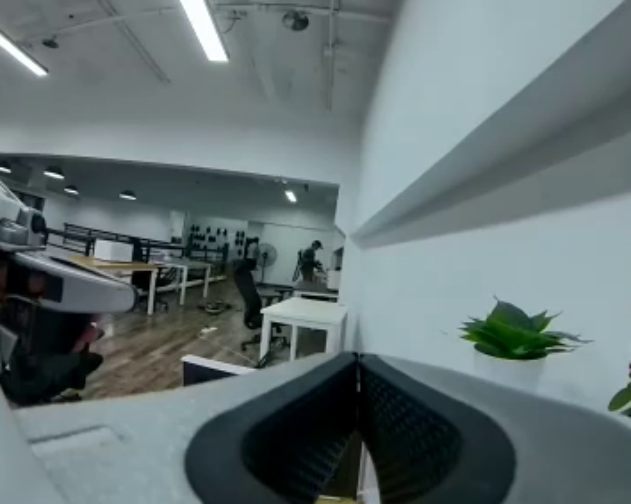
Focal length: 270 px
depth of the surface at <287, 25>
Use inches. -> Roughly 65.1in from the viewpoint.
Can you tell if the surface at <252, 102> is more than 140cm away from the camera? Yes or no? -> Yes.
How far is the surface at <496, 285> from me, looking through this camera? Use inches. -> Approximately 22.7in.
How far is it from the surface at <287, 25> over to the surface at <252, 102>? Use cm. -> Around 175.5cm, point to point.
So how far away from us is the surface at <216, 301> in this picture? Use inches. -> That's 201.6in.
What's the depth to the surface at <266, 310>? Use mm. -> It's about 2105mm away.
